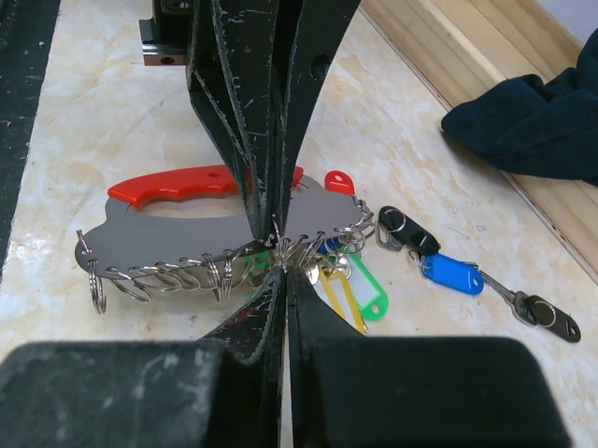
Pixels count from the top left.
I'd like the distance from the camera to point <254, 203>. Roughly is fine. Reply in plain English.
Answer:
Around 16 cm.
Farther one, point <322, 73> or point <205, 214>? Reply in plain English.
Answer:
That's point <205, 214>.
dist point <461, 121> to point <254, 203>? Roughly is fine. Reply in plain English.
Answer:
roughly 24 cm
